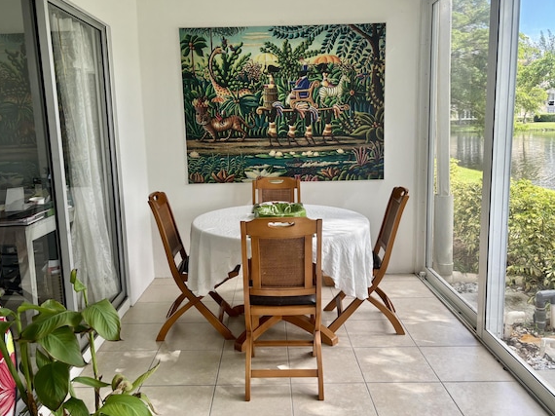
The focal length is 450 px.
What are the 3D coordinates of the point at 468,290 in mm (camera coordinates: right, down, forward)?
(1418, 613, 3375)

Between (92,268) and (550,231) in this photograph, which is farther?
(92,268)

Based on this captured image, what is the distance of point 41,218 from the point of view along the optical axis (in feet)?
7.97

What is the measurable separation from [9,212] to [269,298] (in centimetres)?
141

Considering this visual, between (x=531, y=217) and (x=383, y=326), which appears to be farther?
(x=383, y=326)

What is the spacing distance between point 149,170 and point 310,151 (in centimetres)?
151

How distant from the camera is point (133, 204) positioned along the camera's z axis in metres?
3.82

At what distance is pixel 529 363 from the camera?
2527mm

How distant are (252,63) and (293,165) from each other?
0.98 meters

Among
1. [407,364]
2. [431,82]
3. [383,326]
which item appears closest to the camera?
[407,364]

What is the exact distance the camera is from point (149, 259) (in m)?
4.25

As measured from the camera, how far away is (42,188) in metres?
2.44

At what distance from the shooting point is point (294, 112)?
4.09m

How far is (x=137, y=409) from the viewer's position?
45.1 inches

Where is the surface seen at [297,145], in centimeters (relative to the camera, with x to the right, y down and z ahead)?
(18, -57, 414)

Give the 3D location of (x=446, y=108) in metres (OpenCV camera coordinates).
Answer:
(1.38, -0.82, 3.70)

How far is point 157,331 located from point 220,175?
156 centimetres

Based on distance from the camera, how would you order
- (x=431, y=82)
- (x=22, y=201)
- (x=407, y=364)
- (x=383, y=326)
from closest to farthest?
(x=22, y=201) → (x=407, y=364) → (x=383, y=326) → (x=431, y=82)

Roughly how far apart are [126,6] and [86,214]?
187 centimetres

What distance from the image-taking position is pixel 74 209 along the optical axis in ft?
9.12

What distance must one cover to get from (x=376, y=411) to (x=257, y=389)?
2.12ft

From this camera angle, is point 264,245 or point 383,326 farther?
point 383,326

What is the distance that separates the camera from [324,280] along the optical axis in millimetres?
4143
